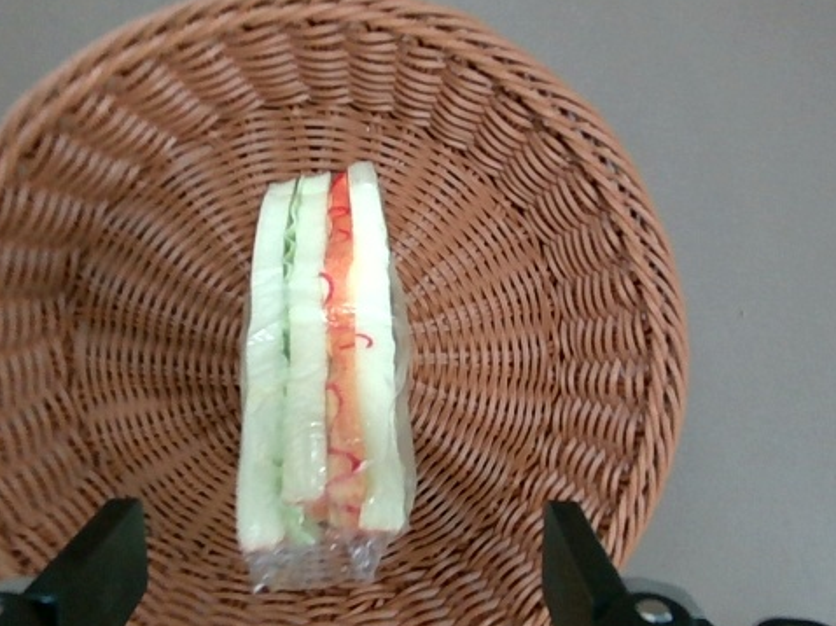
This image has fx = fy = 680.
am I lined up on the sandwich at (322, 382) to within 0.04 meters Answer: Yes
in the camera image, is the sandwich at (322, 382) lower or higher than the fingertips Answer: Higher
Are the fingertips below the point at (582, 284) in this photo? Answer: Yes
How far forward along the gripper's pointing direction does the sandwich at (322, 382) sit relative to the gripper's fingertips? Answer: 2.0 inches
